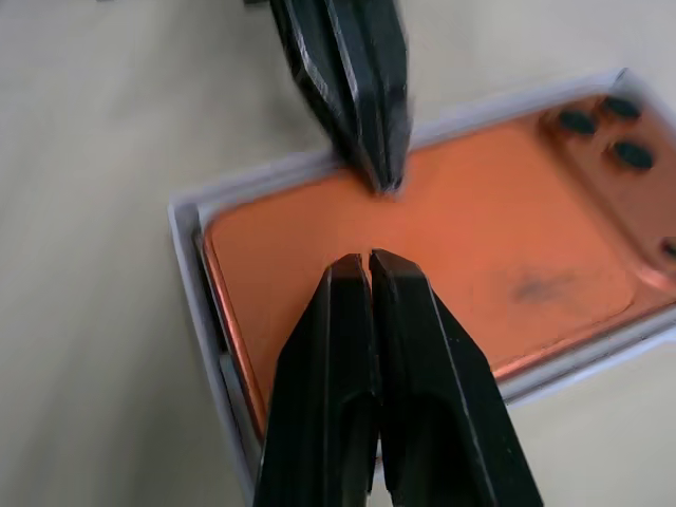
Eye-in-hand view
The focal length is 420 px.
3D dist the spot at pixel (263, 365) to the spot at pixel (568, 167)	11.5cm.
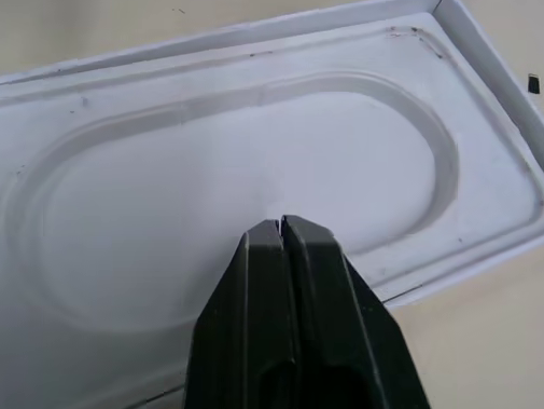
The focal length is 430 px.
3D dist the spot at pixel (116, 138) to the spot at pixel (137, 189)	1.6cm.
